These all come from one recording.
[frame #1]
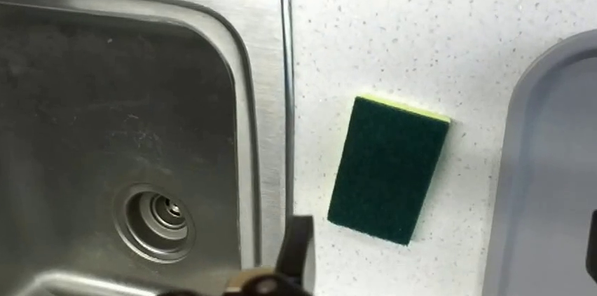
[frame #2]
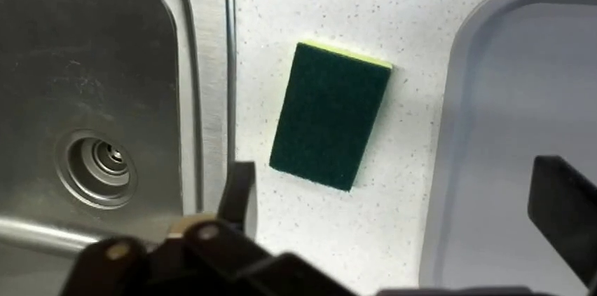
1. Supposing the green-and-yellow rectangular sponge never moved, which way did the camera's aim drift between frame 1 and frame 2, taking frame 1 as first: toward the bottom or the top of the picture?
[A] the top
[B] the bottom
B
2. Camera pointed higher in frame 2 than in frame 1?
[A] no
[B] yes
A
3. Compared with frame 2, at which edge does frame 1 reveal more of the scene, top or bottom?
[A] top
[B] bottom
A
